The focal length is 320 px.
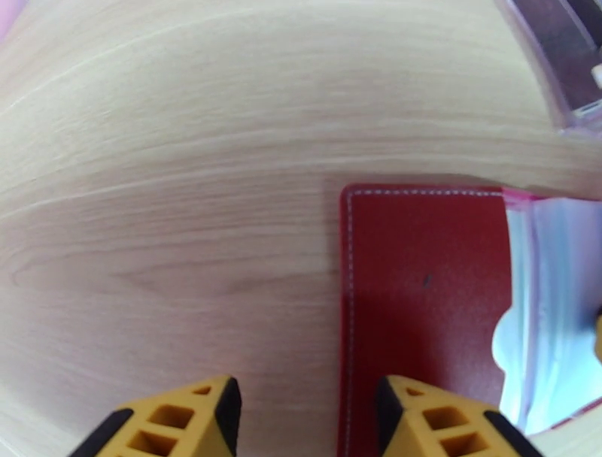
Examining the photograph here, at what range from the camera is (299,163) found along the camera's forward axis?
0.111m

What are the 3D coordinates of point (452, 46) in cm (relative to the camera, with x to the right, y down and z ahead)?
(7.0, -8.7, 11.3)

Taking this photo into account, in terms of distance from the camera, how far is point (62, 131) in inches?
4.99

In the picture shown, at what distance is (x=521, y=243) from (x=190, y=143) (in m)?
0.132

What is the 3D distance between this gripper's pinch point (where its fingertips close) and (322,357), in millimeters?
14

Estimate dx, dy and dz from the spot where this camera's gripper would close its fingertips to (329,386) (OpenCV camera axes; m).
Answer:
(0.007, 0.004, 0.009)

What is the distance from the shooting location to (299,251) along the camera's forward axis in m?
0.107

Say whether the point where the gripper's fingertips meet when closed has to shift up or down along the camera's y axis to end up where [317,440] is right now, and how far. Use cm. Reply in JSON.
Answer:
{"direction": "down", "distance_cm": 2.7}

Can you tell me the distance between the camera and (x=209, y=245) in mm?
110

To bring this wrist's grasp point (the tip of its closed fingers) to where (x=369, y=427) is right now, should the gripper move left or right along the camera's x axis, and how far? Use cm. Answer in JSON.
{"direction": "right", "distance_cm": 2.1}

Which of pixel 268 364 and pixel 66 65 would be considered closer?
pixel 268 364

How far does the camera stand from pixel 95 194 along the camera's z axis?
0.387 ft

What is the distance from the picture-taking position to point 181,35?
4.98 inches

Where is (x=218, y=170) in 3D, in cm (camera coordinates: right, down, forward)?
(-3.1, -2.4, 11.3)

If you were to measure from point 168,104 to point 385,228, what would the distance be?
10.3cm

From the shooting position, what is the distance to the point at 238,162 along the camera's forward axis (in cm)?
11.3

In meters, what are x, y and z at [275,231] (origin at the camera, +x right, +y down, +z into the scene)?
(-0.009, -0.001, 0.108)

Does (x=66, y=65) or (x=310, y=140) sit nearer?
(x=310, y=140)

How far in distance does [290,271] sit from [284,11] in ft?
0.398

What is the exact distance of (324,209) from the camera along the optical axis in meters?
0.108

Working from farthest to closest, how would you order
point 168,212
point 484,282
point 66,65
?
point 66,65 → point 168,212 → point 484,282

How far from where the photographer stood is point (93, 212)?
0.383ft

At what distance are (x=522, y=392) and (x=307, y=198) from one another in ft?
0.379

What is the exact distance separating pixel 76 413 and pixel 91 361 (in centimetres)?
3.9

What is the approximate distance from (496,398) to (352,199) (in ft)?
0.310

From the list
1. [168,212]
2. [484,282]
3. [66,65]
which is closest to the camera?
[484,282]
